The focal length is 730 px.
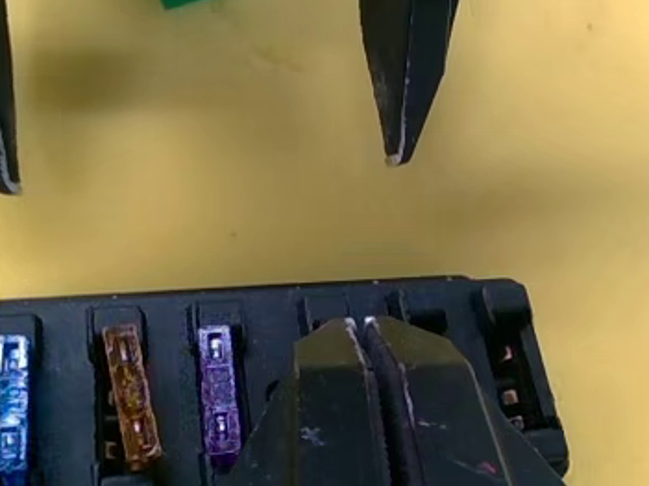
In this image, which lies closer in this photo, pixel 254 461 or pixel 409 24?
pixel 254 461

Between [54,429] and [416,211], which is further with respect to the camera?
[416,211]

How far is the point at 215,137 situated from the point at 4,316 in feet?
0.203

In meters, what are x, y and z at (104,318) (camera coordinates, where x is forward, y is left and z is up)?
(0.114, 0.035, -0.012)

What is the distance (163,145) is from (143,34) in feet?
0.096

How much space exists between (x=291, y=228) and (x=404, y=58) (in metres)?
0.040

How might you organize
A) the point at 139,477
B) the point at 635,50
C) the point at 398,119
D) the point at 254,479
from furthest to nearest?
the point at 635,50
the point at 398,119
the point at 139,477
the point at 254,479

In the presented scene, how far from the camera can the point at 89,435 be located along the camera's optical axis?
4.18 inches

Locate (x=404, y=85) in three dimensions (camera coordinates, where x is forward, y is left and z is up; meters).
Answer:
(0.134, -0.014, 0.029)

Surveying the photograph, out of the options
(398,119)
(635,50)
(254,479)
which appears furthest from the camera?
(635,50)

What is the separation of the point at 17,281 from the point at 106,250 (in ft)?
0.057

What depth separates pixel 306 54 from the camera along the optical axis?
6.67 inches

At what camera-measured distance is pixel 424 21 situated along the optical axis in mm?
132

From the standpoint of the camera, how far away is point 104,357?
111mm

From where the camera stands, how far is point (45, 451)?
0.104 metres

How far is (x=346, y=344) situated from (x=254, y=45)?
0.102m

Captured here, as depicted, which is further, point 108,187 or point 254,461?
point 108,187

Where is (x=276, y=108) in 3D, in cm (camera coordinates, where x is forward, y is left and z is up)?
(16.2, 1.1, 3.0)

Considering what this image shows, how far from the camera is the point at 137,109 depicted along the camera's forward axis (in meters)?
0.155

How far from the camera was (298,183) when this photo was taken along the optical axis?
15.5 cm

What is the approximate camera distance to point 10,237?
0.137 m

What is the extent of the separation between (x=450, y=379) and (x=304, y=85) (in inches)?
4.15

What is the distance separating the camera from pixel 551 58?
0.601 feet
